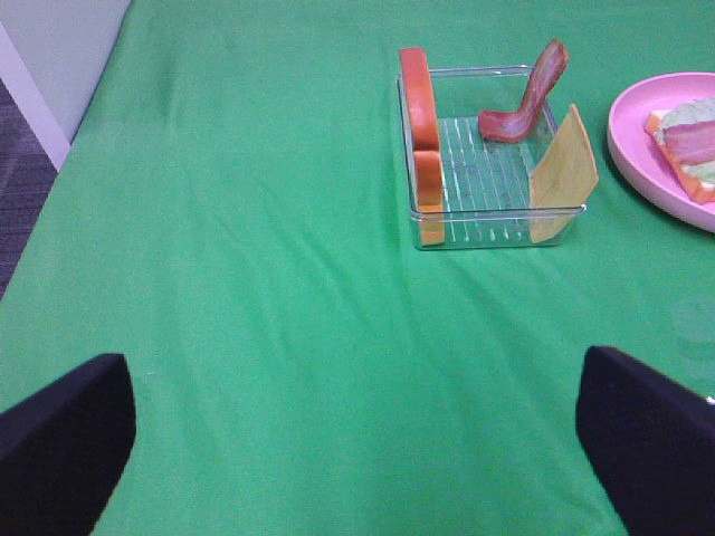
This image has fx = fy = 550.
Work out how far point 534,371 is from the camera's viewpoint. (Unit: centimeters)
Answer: 38.4 cm.
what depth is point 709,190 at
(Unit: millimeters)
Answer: 458 mm.
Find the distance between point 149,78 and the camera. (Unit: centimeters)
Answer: 62.6 cm.
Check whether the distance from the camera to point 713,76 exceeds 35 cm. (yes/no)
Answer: Yes.
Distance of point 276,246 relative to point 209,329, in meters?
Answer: 0.090 m.
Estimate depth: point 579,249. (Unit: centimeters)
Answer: 45.1 cm.
